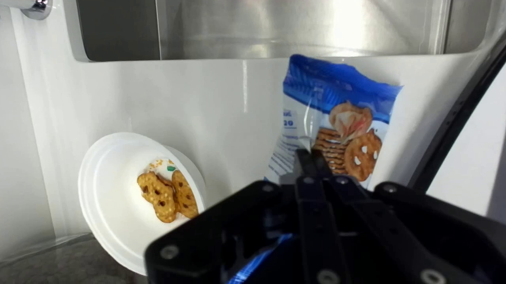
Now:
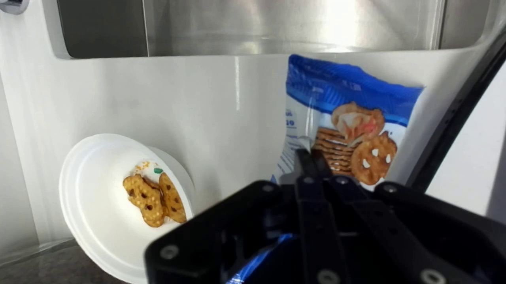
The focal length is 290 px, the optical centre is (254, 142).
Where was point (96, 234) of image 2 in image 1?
[112, 229]
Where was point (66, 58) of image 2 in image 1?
[85, 61]
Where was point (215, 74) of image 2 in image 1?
[226, 77]
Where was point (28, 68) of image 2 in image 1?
[49, 71]
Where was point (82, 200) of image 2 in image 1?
[99, 195]
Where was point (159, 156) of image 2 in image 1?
[173, 154]
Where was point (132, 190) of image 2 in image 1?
[146, 187]
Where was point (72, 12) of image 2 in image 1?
[91, 17]
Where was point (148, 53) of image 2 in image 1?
[161, 57]
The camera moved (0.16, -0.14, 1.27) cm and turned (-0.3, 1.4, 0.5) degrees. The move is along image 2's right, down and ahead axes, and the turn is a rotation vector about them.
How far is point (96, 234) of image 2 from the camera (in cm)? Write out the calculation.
In image 1: (112, 229)
Lens distortion: small
Without the rotation = (112, 229) rotated by (0.3, -1.4, -0.5) degrees = (104, 230)
Shift in x = 104 - 96 = 8 px, too small to triangulate
Depth by eye ~ 31.5 cm
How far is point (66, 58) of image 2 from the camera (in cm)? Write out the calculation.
In image 1: (85, 61)
Lens distortion: small
Without the rotation = (85, 61) rotated by (0.3, -1.4, -0.5) degrees = (74, 60)
Shift in x = 74 - 66 = 8 px, too small to triangulate
Depth by eye ~ 34.0 cm
